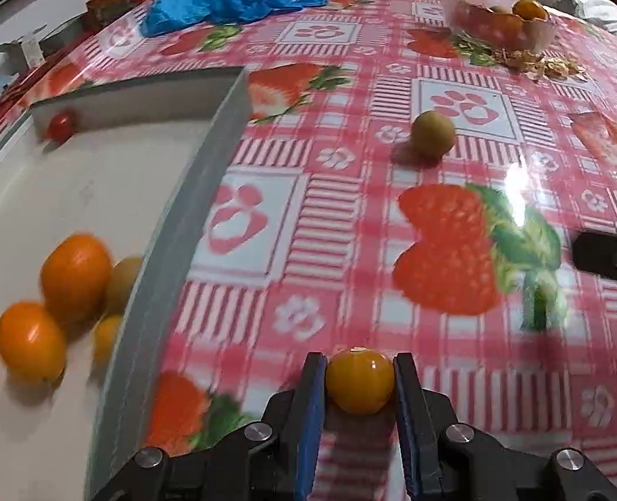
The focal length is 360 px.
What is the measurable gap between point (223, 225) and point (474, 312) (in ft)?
0.40

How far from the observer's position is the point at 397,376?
10.0cm

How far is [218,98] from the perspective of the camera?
0.709ft

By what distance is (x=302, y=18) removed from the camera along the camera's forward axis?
34.7 centimetres

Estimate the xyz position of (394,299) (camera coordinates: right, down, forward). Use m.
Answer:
(0.035, 0.020, 0.143)

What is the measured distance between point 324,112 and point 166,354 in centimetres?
17.2

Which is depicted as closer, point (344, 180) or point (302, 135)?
point (344, 180)

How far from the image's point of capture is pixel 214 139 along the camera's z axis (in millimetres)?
171

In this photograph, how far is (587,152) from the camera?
193 mm

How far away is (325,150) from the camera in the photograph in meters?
0.20

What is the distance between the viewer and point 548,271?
0.468 feet

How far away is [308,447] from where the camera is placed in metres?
0.08

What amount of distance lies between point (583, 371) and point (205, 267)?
173mm

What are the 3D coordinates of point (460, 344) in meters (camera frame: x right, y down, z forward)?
(0.058, 0.037, 0.129)

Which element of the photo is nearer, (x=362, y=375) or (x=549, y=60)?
(x=362, y=375)

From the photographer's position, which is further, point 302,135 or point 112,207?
point 302,135

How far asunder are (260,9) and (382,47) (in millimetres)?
176
